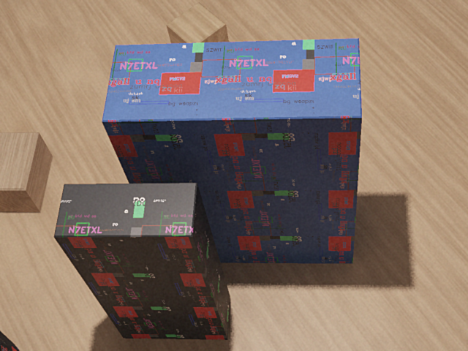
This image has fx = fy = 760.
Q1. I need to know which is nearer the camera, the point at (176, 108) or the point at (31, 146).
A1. The point at (176, 108).

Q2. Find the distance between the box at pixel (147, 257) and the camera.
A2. 46.5 cm.

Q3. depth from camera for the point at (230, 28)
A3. 75.6 cm.

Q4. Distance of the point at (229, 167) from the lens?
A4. 49.4 cm.

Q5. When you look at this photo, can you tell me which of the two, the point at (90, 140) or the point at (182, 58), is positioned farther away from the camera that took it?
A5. The point at (90, 140).

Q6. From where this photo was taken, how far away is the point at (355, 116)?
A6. 43.8 cm.

